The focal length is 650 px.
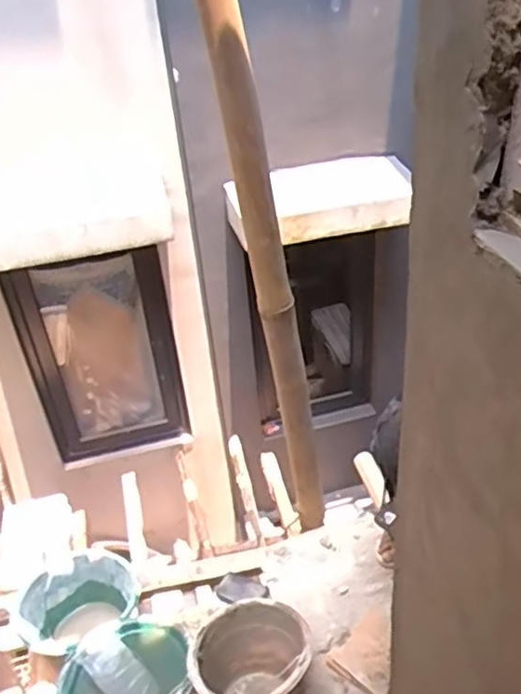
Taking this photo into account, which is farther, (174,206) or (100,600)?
(174,206)

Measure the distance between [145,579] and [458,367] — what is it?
50.87 inches

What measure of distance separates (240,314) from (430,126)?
2455 millimetres

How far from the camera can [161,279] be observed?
2645 mm

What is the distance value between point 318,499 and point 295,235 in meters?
1.086

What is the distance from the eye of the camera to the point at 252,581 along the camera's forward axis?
156.1cm

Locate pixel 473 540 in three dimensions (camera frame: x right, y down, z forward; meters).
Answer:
(0.218, 0.198, 0.666)

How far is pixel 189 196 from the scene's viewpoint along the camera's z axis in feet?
8.163

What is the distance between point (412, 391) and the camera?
713 millimetres

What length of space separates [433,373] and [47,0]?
1.482 metres

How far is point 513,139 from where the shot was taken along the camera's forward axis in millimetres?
474

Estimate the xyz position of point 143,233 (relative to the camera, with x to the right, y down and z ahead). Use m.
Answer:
(-0.385, -0.374, 2.166)

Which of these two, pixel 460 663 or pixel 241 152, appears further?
pixel 241 152

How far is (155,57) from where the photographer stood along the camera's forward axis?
2.096 m

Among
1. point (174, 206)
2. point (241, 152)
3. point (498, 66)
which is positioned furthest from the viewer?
point (174, 206)

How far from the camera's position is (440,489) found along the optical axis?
0.705m

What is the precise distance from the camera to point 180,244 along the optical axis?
2.589 meters

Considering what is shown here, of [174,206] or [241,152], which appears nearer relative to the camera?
[241,152]

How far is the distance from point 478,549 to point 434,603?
19.7cm

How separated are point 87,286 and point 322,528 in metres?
1.470

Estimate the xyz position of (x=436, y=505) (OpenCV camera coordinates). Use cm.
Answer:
(19.8, 17.8, 72.8)

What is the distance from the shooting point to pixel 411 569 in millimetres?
865

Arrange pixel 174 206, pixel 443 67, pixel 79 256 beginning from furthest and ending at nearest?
pixel 174 206, pixel 79 256, pixel 443 67
